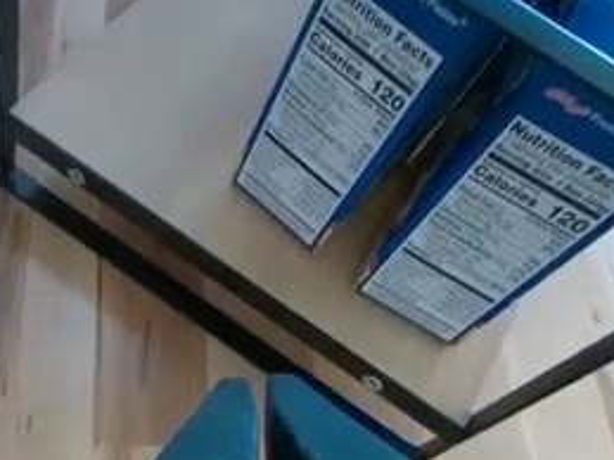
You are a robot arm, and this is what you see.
The camera depth at the point at column 314, row 361 is 30.8cm.
Of the point at column 84, row 361 and the point at column 399, row 43, nearest the camera position is the point at column 399, row 43.
Comparing the point at column 517, row 352 with the point at column 41, row 309, the nearer to the camera is the point at column 41, row 309.
In camera coordinates, the point at column 444, row 311 has a depth of 27.1cm.
In camera coordinates, the point at column 53, row 366 has a depth of 27.3cm.
Taking depth into account, the point at column 314, row 361 and the point at column 53, row 366 are 10.2cm apart.
